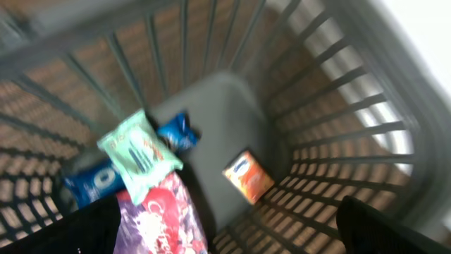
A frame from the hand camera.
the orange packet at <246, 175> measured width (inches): 2.8
